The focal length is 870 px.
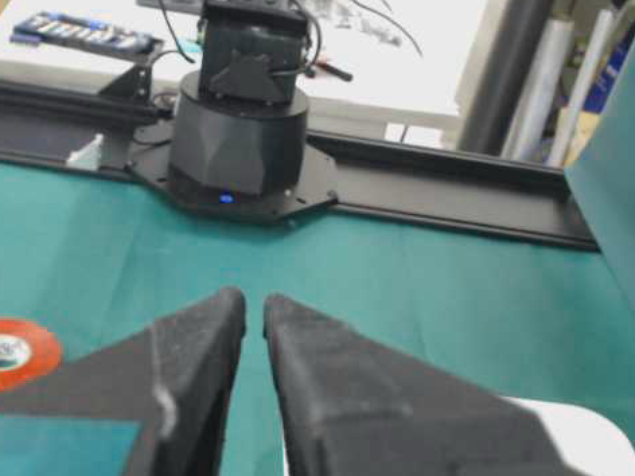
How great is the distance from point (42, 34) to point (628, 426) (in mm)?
968

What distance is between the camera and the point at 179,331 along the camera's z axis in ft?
0.397

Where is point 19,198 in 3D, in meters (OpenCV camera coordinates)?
(-0.262, -0.035, 0.762)

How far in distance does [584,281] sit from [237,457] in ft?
1.404

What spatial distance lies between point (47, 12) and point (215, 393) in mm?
1310

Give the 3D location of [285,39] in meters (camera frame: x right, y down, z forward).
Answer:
(-0.028, -0.173, 0.772)

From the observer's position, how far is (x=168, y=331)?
12.1 cm

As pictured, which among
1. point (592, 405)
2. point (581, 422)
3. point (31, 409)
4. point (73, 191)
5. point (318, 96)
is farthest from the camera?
point (318, 96)

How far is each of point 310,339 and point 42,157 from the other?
0.762 metres

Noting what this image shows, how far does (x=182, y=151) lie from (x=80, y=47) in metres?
0.513

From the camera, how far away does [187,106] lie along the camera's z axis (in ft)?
2.648

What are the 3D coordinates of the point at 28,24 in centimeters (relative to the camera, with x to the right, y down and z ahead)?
(-42.0, -31.0, 127.0)

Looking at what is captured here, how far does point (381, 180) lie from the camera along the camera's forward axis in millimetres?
936

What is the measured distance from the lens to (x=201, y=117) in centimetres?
79.4

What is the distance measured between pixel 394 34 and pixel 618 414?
4.081ft

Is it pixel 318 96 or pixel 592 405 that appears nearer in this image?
pixel 592 405

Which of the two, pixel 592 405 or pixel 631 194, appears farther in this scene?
pixel 631 194

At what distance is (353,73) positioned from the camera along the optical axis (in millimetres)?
1523

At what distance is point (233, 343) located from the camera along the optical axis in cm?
14.2

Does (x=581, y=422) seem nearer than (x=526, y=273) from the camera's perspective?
Yes

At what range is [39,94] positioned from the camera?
3.086 feet

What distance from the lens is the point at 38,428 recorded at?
0.084m

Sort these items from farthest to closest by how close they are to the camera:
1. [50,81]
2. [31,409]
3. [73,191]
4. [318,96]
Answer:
[318,96]
[50,81]
[73,191]
[31,409]
